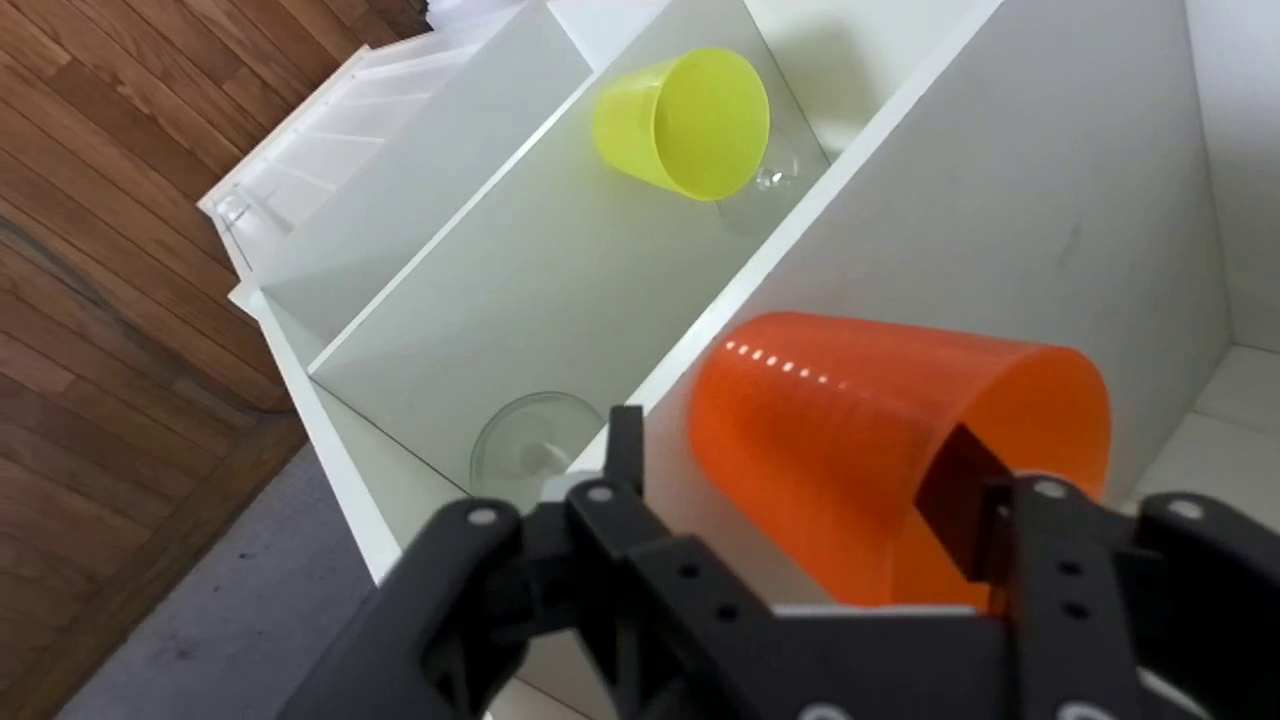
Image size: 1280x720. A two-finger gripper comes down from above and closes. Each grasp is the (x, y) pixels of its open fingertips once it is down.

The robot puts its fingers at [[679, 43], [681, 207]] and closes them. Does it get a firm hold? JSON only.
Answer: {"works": true}

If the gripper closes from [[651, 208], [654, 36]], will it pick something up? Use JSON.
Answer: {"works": true}

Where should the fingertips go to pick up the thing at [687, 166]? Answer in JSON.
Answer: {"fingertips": [[680, 39], [681, 210]]}

